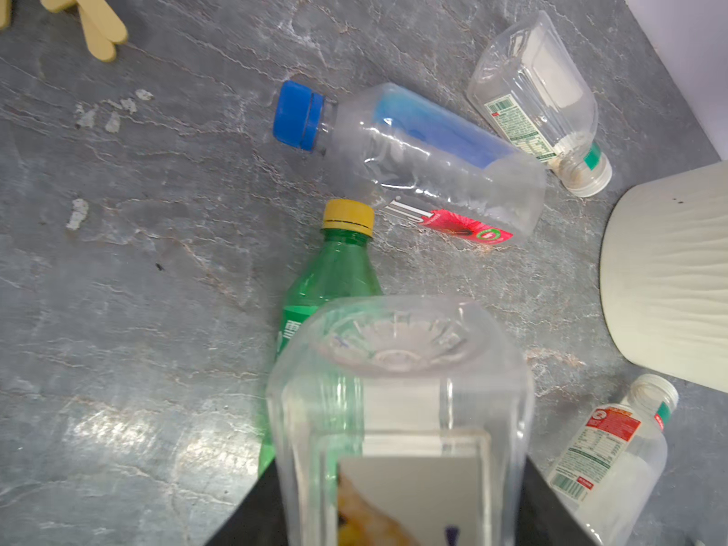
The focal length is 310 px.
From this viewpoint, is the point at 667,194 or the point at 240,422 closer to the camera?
the point at 240,422

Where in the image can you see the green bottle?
(325,283)

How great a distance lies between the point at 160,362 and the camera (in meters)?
0.185

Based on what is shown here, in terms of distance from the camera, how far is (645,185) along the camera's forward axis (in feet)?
1.077

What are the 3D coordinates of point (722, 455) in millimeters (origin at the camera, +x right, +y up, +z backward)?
(599, -286, -456)

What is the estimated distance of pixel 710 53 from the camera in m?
0.366

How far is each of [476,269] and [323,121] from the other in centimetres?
17.2

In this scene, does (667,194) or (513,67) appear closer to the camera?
(513,67)

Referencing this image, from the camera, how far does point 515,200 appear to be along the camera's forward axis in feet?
0.644

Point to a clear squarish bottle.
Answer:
(401, 401)

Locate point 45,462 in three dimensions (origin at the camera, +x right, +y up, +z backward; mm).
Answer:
(-156, -87, -170)

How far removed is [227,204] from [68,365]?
0.357 ft

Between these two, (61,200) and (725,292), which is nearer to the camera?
(61,200)

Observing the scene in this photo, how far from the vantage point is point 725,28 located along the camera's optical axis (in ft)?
1.121

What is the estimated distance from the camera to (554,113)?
22.2 cm

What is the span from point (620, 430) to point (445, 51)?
0.367 metres

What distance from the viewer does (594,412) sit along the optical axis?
31.1 cm

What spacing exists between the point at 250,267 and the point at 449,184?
5.19 inches

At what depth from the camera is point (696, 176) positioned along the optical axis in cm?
27.9
